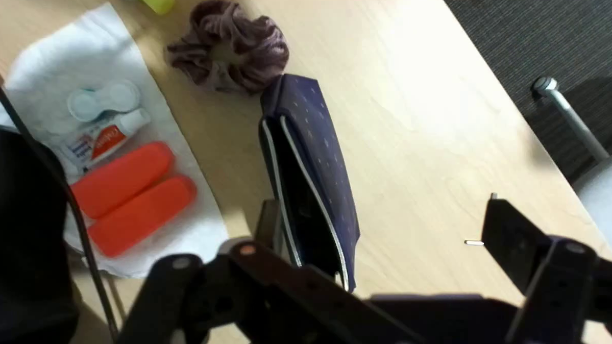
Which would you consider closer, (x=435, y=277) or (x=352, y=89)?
(x=352, y=89)

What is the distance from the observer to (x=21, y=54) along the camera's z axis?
0.364 metres

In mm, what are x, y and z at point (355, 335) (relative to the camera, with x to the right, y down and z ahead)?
(10, 32, 73)

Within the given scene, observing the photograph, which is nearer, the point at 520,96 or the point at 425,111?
the point at 425,111

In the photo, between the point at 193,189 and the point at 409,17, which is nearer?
the point at 409,17

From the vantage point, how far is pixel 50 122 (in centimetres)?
37.1

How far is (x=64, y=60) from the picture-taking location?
14.31 inches

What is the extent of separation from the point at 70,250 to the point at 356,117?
343 mm

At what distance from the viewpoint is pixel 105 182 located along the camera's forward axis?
1.167ft

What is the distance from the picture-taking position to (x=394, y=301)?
0.310 ft

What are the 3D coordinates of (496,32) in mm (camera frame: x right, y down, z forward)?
(553, -405, 1080)

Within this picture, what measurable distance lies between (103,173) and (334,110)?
8.96 inches

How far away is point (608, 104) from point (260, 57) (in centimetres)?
123.2

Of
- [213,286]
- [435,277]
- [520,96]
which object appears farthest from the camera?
[520,96]

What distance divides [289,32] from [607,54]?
1.166 metres

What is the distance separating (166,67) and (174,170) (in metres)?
0.102

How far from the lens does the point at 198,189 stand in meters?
0.395

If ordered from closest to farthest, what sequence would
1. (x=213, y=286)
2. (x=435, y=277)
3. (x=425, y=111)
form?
(x=213, y=286), (x=425, y=111), (x=435, y=277)

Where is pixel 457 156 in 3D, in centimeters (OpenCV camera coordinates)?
(15.4, -1.6, 37.9)

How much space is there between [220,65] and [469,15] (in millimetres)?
974

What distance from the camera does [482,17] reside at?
107.2 centimetres

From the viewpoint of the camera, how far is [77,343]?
0.453 m

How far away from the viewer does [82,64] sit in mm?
365
